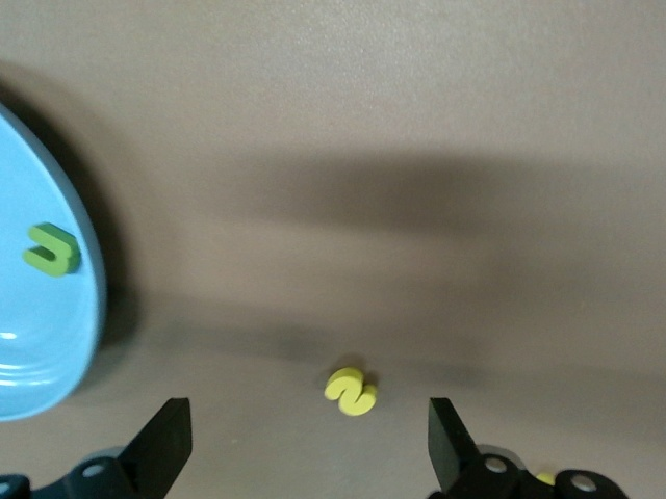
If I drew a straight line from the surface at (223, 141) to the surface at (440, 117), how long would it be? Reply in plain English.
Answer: Looks like 9.4 centimeters.
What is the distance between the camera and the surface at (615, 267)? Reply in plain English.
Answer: The depth is 16.9 centimeters.
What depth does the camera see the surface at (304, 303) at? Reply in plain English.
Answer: Depth: 20.0 centimeters.
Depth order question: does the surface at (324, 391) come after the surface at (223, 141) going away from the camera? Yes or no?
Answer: Yes.
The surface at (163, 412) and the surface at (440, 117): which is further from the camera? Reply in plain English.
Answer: The surface at (440, 117) is the farther one.
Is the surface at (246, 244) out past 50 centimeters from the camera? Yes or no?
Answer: No.
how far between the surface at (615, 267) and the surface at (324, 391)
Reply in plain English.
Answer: My estimate is 15.0 centimeters.
